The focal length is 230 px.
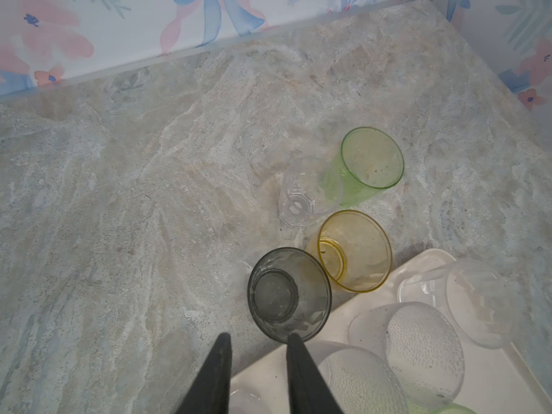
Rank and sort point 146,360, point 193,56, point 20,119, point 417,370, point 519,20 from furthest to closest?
point 519,20
point 193,56
point 20,119
point 146,360
point 417,370

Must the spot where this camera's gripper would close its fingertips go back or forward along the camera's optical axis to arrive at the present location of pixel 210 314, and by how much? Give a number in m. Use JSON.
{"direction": "forward", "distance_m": 0.160}

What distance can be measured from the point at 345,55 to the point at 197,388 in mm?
501

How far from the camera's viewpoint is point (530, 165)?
0.424 m

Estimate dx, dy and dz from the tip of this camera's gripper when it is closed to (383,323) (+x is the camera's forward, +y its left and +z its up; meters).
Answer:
(0.111, -0.098, -0.040)

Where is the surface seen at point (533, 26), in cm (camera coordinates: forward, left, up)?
(47.3, -47.6, 31.4)

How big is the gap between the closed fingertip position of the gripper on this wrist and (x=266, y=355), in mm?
185

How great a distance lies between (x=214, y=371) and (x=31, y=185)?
339mm

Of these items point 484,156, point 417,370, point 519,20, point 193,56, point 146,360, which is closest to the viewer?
point 417,370

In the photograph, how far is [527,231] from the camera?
0.375 meters

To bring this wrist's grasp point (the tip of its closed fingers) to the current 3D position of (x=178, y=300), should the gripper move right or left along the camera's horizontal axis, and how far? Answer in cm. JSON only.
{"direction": "left", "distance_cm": 10.2}

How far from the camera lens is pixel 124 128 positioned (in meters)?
0.306

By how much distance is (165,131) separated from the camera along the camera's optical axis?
12.44 inches

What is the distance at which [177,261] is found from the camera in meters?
0.264

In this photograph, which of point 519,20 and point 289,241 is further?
point 519,20

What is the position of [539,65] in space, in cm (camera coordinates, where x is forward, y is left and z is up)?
(48.5, -50.1, 25.3)

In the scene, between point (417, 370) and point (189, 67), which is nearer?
point (417, 370)

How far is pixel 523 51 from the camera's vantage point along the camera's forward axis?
0.495m

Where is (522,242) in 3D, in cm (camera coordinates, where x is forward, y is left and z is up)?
(36.7, -36.2, -4.8)

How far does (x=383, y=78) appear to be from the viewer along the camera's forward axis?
433mm

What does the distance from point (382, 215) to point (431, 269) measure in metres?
0.087

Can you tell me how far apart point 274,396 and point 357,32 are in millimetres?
565

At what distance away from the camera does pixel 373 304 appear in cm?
28.9

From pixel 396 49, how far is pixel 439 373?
1.632 ft

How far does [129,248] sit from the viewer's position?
0.258 metres

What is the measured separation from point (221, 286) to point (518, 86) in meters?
0.691
